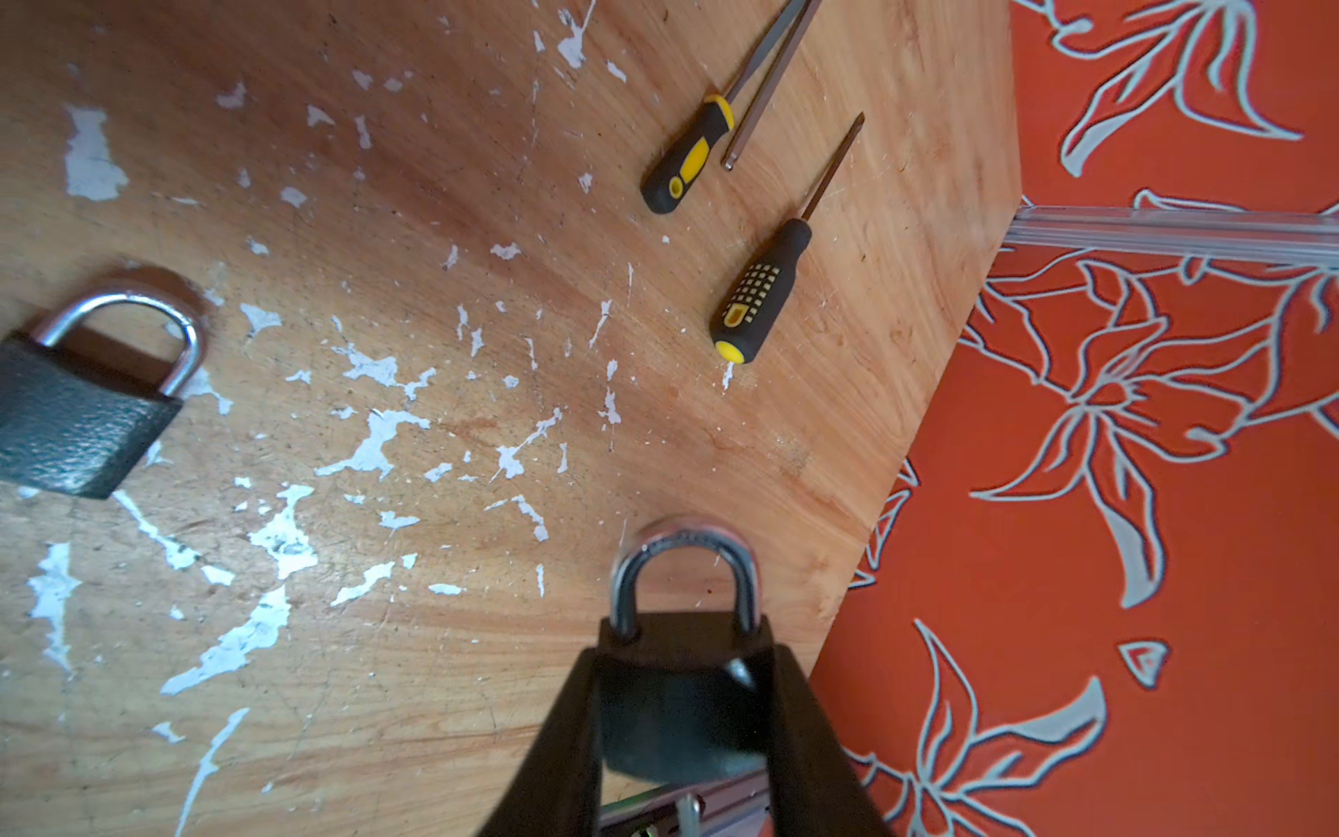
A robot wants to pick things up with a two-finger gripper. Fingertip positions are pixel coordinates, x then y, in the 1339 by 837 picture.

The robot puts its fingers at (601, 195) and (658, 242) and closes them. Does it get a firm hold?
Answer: No

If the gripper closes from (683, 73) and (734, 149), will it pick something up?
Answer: Yes

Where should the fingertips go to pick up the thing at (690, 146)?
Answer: [[661, 116], [698, 188]]

